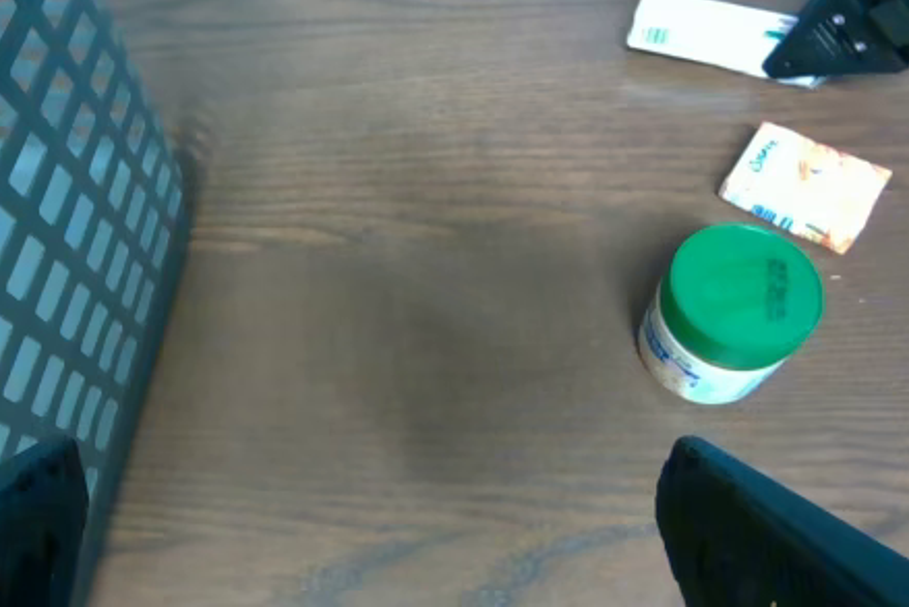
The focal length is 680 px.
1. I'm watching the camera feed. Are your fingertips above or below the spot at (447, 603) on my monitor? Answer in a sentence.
In the image, the fingertips are above the spot at (447, 603).
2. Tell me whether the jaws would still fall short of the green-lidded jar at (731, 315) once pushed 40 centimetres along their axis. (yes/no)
No.
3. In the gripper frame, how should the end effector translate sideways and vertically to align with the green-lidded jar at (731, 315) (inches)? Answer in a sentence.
Aligning the claw with the green-lidded jar at (731, 315) in the end effector's frame takes 6.4 inches right and 3.6 inches down.
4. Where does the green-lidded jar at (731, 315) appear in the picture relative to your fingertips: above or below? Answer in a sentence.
In the picture, the green-lidded jar at (731, 315) is above the fingertips.
